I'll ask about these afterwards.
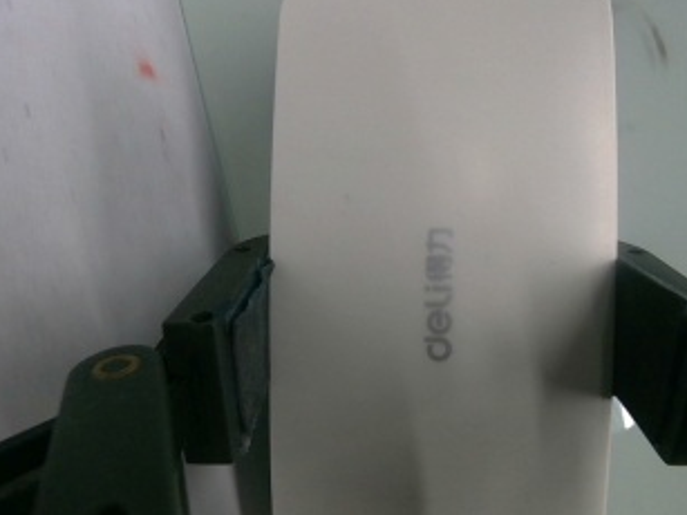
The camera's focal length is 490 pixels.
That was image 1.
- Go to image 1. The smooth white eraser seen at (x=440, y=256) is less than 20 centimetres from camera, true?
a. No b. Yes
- b. Yes
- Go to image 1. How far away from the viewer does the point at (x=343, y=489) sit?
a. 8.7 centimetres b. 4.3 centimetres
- a. 8.7 centimetres
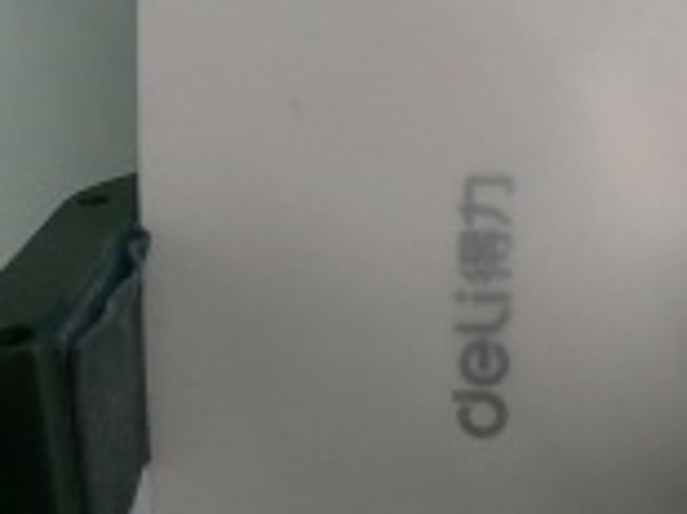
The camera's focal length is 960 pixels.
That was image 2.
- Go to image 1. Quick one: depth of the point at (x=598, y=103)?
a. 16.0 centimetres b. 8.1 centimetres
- b. 8.1 centimetres
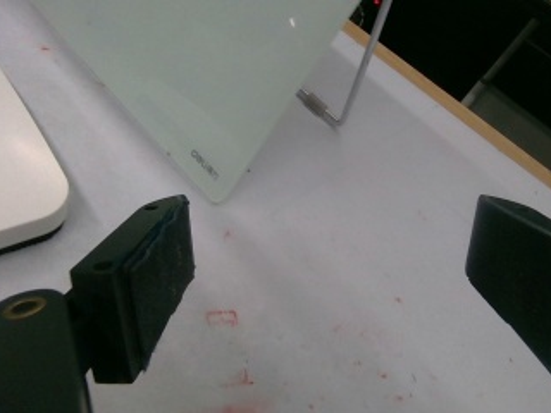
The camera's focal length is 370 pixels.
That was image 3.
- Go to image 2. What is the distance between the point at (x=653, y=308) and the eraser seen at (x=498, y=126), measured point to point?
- 2.1 centimetres
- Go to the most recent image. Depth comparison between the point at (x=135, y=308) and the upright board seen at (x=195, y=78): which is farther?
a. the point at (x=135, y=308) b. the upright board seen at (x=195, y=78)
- b. the upright board seen at (x=195, y=78)
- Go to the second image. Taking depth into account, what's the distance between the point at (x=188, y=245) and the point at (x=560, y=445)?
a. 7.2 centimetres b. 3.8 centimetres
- b. 3.8 centimetres
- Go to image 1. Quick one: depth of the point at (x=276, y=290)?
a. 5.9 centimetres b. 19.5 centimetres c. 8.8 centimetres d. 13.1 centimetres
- c. 8.8 centimetres
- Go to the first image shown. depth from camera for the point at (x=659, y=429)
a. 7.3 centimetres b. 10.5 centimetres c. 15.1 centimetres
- a. 7.3 centimetres
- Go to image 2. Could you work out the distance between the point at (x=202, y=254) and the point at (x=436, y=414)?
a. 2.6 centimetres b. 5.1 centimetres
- a. 2.6 centimetres
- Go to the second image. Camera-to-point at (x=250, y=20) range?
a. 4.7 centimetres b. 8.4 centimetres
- b. 8.4 centimetres
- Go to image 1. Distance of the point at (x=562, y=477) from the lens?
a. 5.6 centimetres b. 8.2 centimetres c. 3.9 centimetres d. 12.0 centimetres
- b. 8.2 centimetres
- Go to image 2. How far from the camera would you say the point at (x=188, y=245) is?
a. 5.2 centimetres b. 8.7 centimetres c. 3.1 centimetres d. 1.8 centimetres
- b. 8.7 centimetres
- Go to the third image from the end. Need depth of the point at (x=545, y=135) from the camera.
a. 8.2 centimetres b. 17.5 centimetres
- a. 8.2 centimetres
